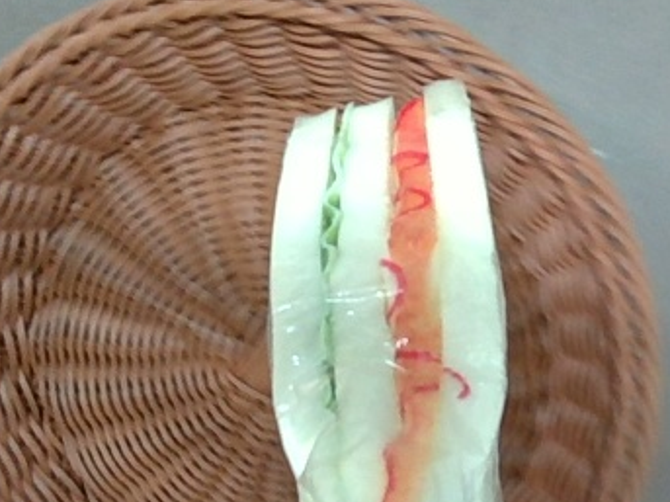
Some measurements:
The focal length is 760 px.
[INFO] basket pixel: (69, 321)
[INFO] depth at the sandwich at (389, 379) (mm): 141
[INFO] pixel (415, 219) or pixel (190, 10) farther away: pixel (190, 10)
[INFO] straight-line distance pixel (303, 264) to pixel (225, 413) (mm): 187
